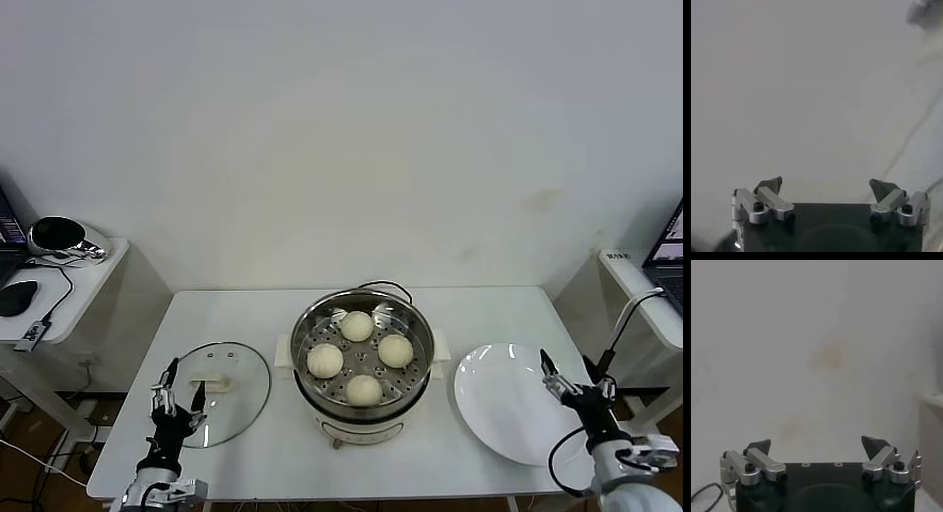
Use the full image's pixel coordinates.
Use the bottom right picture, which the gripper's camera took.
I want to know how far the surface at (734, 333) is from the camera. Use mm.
It's roughly 577 mm from the lens.

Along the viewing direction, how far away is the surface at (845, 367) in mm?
I'd estimate 612 mm.

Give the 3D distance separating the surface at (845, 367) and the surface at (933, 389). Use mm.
My estimate is 256 mm.

